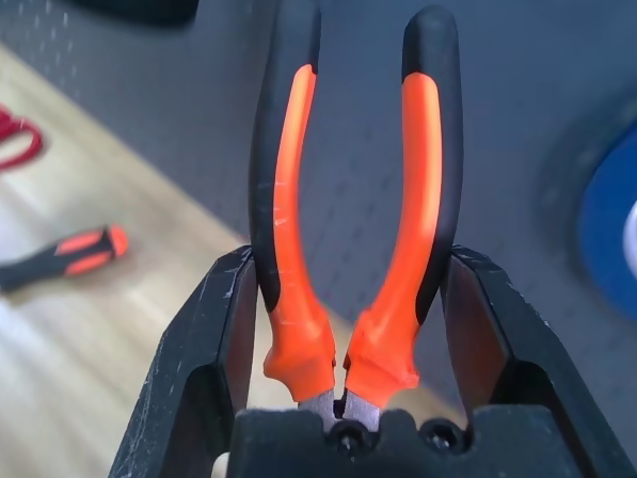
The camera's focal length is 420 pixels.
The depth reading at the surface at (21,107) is 15.8in.
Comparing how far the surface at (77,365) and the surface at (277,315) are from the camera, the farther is the surface at (77,365).
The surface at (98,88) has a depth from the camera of 14.7in.
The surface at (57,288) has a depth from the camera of 11.6in.
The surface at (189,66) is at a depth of 11.6in.
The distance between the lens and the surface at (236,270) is 4.2in.
